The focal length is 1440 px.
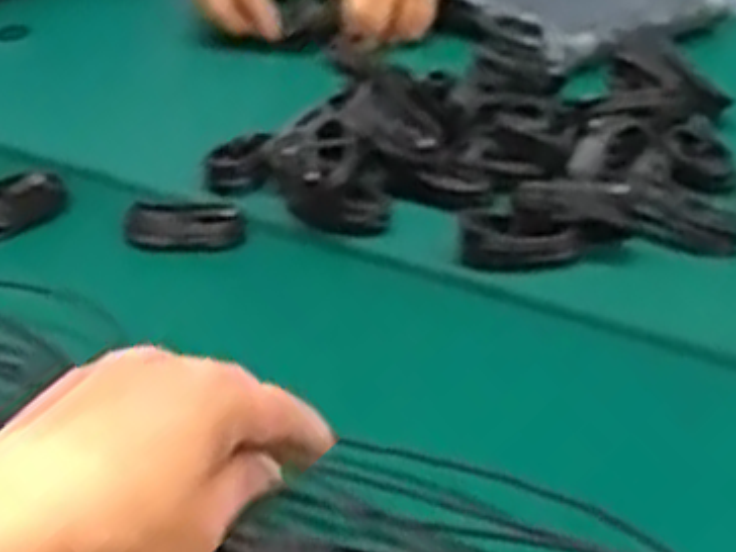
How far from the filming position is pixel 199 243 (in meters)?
0.899

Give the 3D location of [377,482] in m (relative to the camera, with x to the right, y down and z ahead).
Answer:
(0.004, 0.093, 0.659)

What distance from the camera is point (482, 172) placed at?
970 mm

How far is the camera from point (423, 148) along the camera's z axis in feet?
3.190

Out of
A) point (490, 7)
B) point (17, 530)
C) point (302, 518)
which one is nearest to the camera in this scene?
point (17, 530)

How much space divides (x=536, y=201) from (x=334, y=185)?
0.406 ft

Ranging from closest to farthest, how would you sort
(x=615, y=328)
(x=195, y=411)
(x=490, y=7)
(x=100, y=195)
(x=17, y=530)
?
(x=17, y=530)
(x=195, y=411)
(x=615, y=328)
(x=100, y=195)
(x=490, y=7)

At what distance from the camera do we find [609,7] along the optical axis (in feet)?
4.095

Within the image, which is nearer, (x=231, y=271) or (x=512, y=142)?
(x=231, y=271)

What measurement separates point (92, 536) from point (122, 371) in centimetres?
5.5

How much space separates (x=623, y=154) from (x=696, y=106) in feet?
0.373

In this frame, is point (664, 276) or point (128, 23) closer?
point (664, 276)

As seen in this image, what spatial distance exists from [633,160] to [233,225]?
27.0cm

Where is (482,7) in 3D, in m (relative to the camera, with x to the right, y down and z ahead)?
(0.093, -0.222, 1.200)

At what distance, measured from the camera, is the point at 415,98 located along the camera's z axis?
1.016 metres

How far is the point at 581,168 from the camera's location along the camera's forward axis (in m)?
0.945

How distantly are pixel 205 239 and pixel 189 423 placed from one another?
498mm

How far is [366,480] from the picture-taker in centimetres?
65.9

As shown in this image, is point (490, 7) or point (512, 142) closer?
point (512, 142)

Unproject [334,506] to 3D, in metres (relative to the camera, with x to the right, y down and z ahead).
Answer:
(-0.015, 0.101, 0.641)

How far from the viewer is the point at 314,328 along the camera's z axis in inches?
34.02

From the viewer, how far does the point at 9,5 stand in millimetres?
1298

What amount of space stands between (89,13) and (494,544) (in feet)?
2.640
